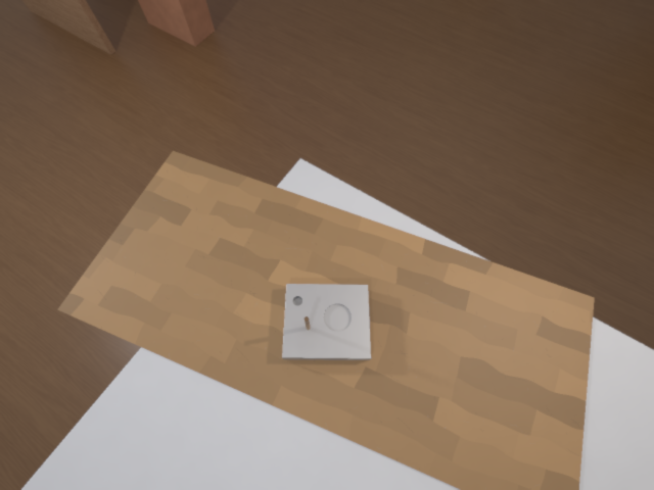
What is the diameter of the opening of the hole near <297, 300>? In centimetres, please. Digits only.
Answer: 1
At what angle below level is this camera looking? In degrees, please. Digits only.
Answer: 66
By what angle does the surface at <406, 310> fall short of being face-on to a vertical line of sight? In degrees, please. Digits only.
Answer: 0
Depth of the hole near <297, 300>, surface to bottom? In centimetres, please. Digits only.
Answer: 1
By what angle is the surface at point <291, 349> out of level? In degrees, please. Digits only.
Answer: 0
